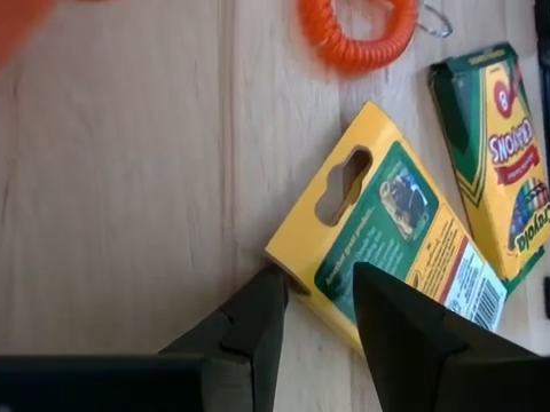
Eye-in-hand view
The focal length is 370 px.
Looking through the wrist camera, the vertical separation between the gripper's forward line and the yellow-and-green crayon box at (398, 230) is 8 mm up.
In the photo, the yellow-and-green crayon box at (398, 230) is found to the right of the gripper.
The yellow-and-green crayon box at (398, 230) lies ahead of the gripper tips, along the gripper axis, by 15 mm.
